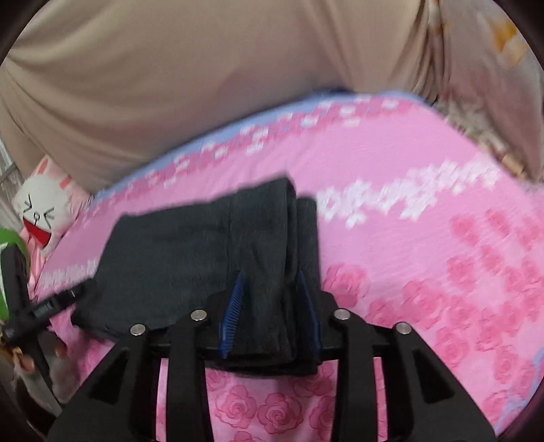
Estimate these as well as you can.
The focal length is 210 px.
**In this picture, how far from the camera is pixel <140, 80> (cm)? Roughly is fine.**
Approx. 33 centimetres.

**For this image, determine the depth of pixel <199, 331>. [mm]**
Approx. 71 millimetres.

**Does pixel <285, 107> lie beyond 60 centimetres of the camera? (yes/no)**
No.

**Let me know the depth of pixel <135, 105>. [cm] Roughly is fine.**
Approx. 38 centimetres.

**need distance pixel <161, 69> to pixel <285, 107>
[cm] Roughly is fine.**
Approx. 32 centimetres.

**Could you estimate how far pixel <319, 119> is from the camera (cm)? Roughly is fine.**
Approx. 38 centimetres.

